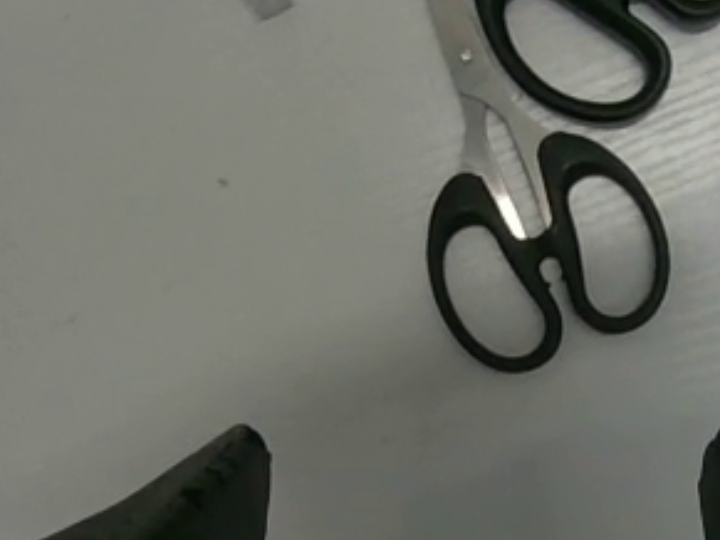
(1) What's the depth to pixel <441, 55>? A rough figure will do.
Solution: ~0.24 m
(2) how far away is pixel <216, 137> from the camera in this shot
A rough figure will do.
Solution: ~0.26 m
(3) what depth is pixel <597, 97> at
A rough figure will do.
Solution: ~0.23 m
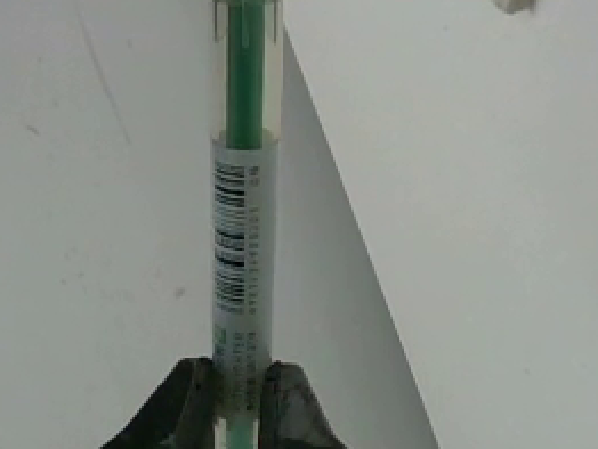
(4) What's the depth to pixel <487, 347>? A rough figure will do.
Solution: ~0.48 m
(5) how far away is pixel <126, 188> from the camera in this shot
A rough figure will do.
Solution: ~0.72 m
(6) what depth is pixel <409, 290> at
A rough figure will do.
Solution: ~0.58 m
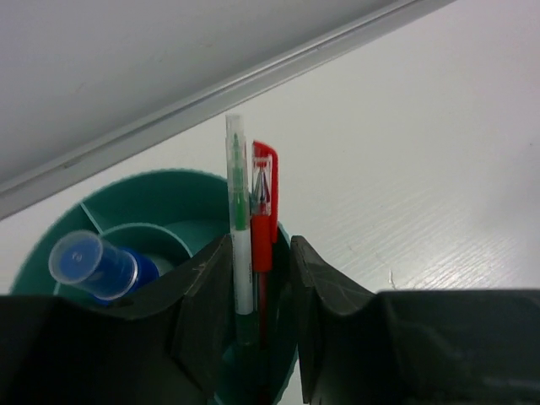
(7) What's the depth to pixel <418, 78>? A rough figure will do.
Solution: ~0.33 m
(8) how far away is pixel <85, 16> from the camera in this shot
A rough figure will do.
Solution: ~0.27 m
(9) what depth is pixel <140, 345> at
A rough figure will do.
Solution: ~0.05 m
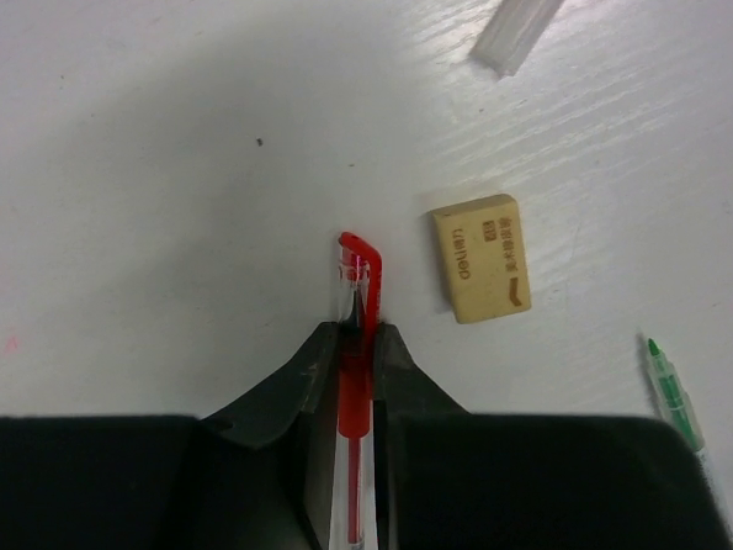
(10) What's the depth to pixel <662, 191>? A rough figure will do.
Solution: ~0.14 m
(11) how far away is pixel <6, 380> from the camera in this shot
A rough figure will do.
Solution: ~0.16 m
(12) what depth is pixel <343, 132> at
A rough figure will do.
Solution: ~0.13 m
